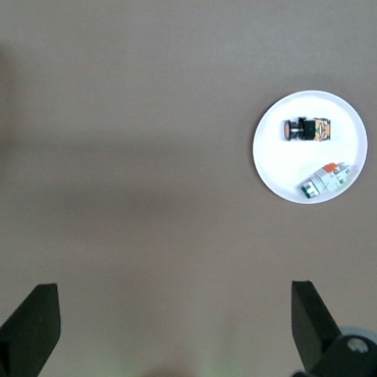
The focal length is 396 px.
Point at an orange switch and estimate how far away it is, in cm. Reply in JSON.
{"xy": [305, 128], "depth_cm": 62.3}
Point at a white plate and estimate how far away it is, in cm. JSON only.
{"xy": [268, 170], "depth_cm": 65.1}
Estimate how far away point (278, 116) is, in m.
0.640
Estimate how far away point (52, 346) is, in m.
0.140
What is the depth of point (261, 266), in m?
0.684
